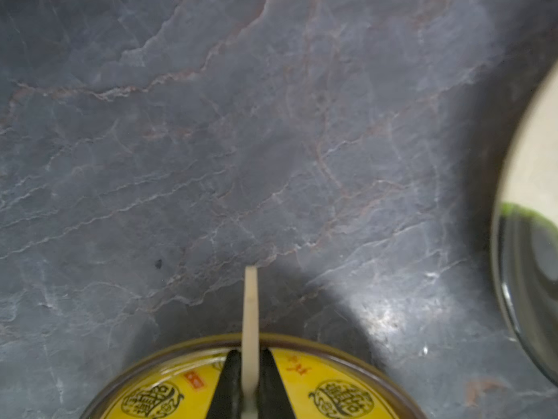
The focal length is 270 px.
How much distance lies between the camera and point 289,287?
0.114 metres

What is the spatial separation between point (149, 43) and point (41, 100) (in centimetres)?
4.7

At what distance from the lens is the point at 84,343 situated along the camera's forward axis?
0.111 meters

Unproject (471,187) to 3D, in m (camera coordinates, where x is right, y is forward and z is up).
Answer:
(0.073, 0.114, 0.008)

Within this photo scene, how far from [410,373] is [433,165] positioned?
84 mm

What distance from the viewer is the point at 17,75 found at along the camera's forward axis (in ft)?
0.299

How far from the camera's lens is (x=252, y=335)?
0.084 m

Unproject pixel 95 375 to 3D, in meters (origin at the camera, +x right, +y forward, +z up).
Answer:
(-0.083, 0.113, -0.070)

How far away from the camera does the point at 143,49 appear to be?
0.094 m

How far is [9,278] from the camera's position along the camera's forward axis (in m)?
0.103

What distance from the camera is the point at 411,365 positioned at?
126mm

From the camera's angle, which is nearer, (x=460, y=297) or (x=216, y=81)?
(x=216, y=81)

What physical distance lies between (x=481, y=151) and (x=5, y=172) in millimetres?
187

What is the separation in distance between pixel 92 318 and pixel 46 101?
8.5cm

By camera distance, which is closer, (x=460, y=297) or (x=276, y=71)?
(x=276, y=71)

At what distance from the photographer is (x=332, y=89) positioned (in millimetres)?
103

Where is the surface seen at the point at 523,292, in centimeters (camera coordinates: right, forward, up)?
(8.5, 10.5, -2.7)

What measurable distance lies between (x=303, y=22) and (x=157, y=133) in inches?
2.60

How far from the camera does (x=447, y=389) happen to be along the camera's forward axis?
0.424ft

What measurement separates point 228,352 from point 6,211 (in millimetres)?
106
